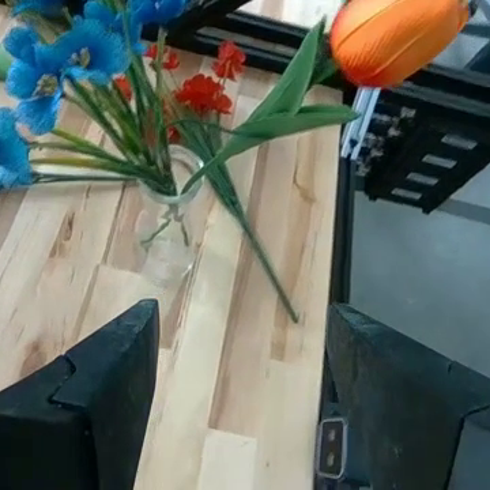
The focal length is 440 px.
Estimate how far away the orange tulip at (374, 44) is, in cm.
15.7
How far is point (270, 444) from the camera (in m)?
0.367
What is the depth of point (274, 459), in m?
0.363
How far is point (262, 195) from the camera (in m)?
0.473
